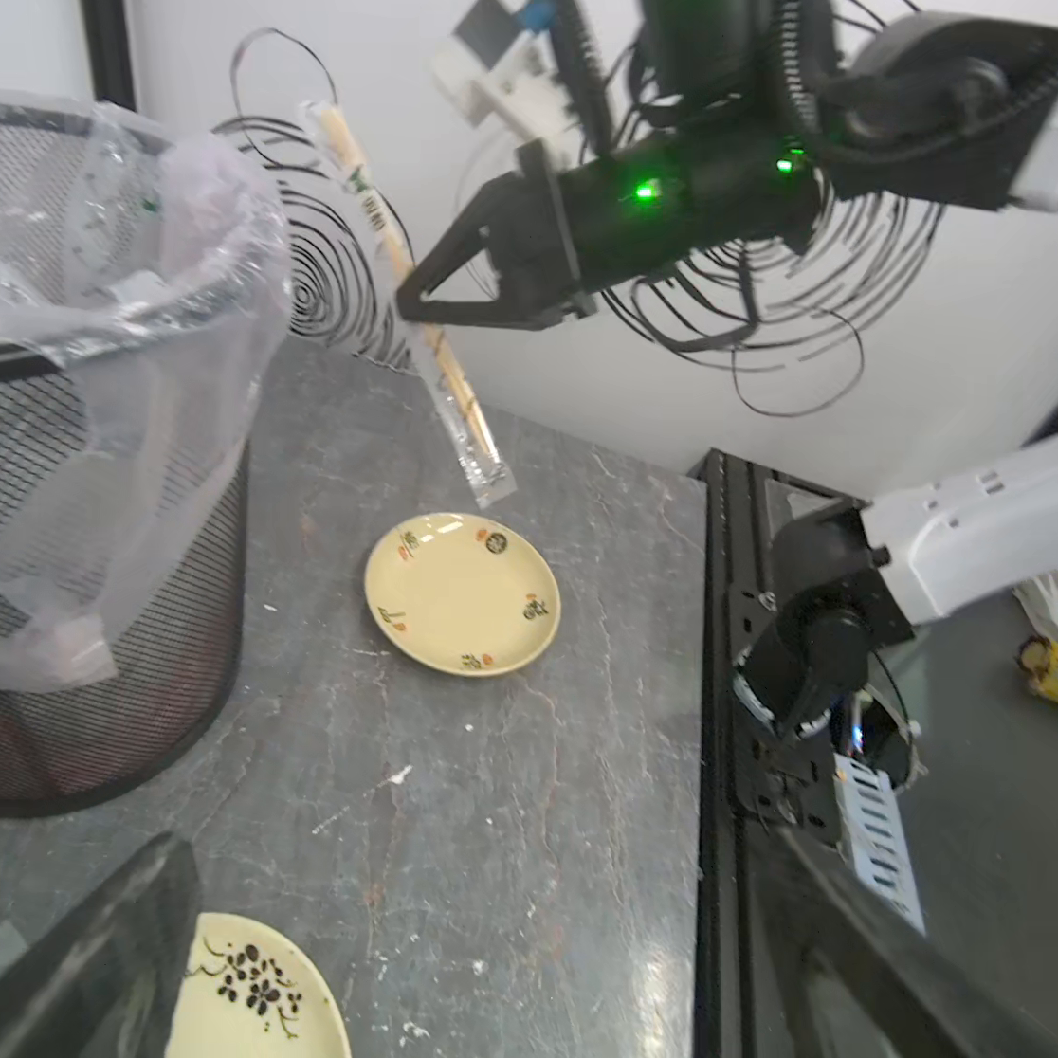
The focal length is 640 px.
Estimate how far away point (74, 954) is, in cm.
6.9
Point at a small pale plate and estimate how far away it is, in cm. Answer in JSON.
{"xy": [465, 601], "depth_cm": 49.2}
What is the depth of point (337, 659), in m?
0.440
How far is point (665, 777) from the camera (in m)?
0.422
